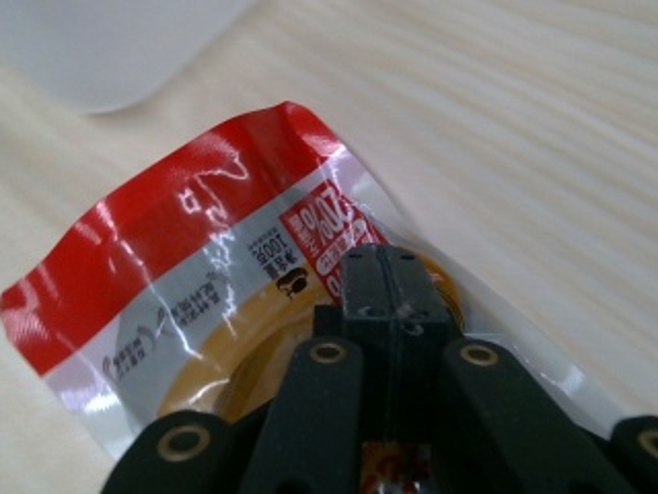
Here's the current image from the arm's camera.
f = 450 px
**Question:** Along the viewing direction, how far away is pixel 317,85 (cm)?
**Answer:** 13.8

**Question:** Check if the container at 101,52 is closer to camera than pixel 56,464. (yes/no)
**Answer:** no

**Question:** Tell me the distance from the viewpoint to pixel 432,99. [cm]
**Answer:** 13.5

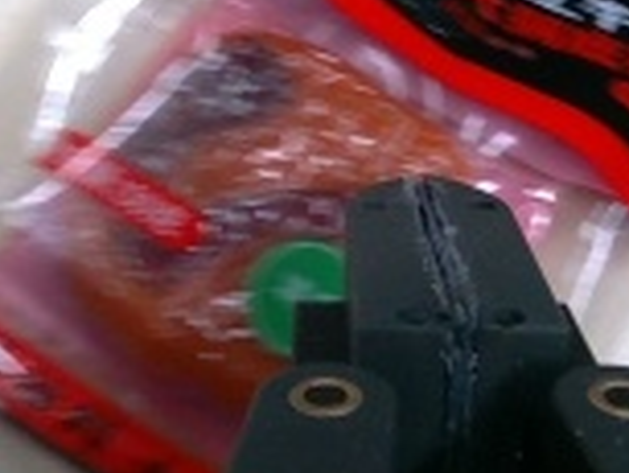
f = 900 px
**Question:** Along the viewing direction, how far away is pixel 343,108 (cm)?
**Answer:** 14.6

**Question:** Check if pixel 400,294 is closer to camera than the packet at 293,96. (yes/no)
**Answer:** yes

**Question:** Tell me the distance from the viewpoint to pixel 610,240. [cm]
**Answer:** 16.1

